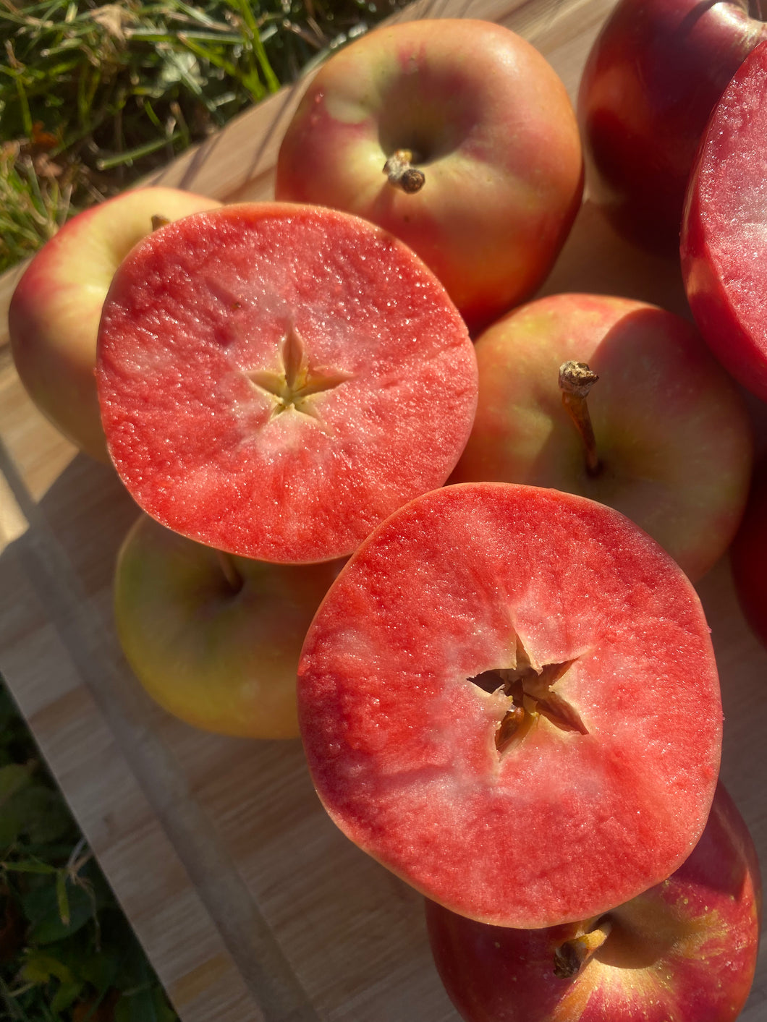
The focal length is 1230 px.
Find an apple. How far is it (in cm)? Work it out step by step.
Location: (512, 703)
Endpoints: (408, 504), (620, 903)
Span in pixels = √((620 − 408)² + (903 − 504)²) = 452 px
Actual span ≈ 7.1 cm
Depth = focal length × actual span ÷ span in pixels = 1230 × 7.1 ÷ 452 = 19.3 cm
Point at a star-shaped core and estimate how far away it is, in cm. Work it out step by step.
Location: (529, 697)
Endpoints: (484, 670), (585, 734)
Span in pixels = √((585 − 484)² + (734 − 670)²) = 120 px
Actual span ≈ 1.9 cm
Depth = focal length × actual span ÷ span in pixels = 1230 × 1.9 ÷ 120 = 19.5 cm
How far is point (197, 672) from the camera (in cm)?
23.6
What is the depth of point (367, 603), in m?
0.194
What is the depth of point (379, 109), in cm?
24.4
